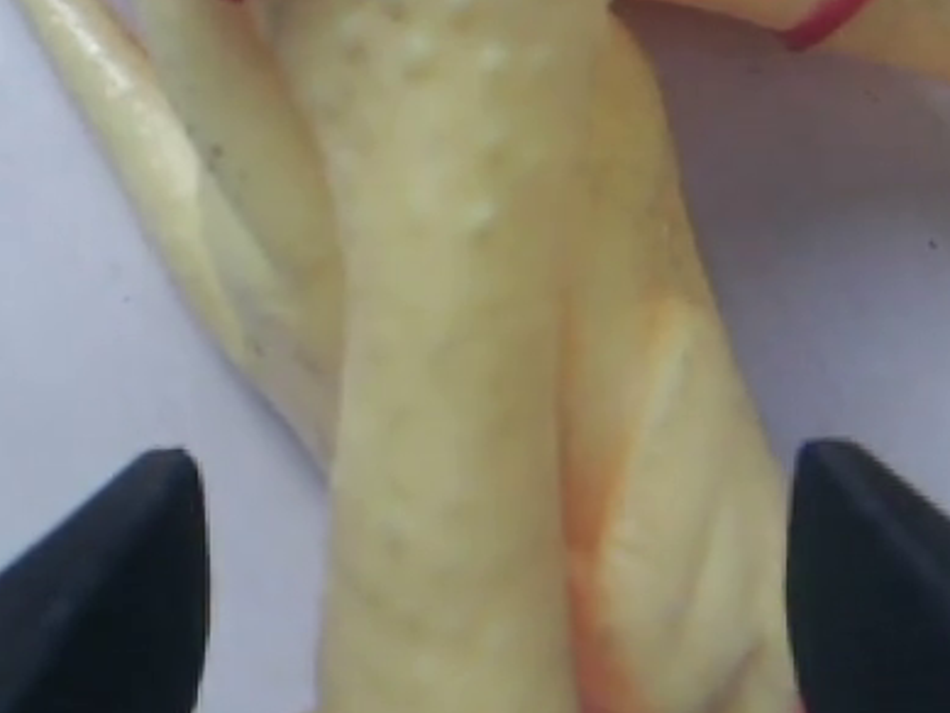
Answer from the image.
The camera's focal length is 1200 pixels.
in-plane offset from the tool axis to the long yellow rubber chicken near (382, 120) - left 1 centimetre, then up 4 centimetres
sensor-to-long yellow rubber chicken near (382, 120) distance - 11 centimetres
